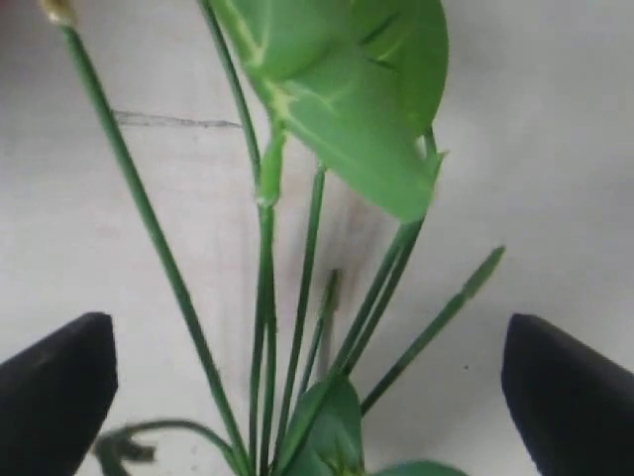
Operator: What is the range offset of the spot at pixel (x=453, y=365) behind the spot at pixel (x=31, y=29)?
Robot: About 71 millimeters
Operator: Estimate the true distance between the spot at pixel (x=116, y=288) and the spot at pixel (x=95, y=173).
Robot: About 41 millimeters
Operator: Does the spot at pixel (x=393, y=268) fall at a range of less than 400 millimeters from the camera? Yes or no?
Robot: Yes
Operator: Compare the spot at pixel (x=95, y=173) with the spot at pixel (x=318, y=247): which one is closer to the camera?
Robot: The spot at pixel (x=95, y=173)
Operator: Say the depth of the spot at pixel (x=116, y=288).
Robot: About 171 millimeters
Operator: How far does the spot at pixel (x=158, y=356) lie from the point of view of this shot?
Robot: About 183 millimeters
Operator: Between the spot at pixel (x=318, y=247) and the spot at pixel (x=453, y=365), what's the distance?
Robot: About 85 millimeters
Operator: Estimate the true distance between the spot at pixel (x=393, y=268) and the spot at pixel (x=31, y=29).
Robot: About 144 millimeters
